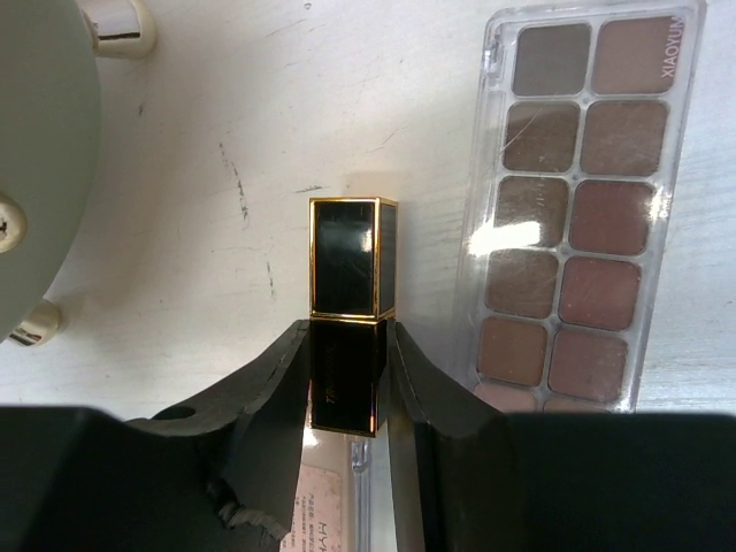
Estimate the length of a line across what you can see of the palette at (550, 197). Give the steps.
Real span ≈ 5.4 cm
Opposite edges: (472, 185), (668, 216)
Span in pixels = √((668 - 472)² + (216 - 185)²) = 198 px
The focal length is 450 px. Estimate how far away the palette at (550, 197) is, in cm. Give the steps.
Distance = focal length · real span / span in pixels = 450 · 5.4 / 198 = 12.3 cm
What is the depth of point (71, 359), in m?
0.237
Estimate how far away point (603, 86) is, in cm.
12.3
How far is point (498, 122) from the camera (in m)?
0.135
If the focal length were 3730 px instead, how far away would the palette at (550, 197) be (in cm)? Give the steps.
Distance = focal length · real span / span in pixels = 3730 · 5.4 / 198 = 101.7 cm
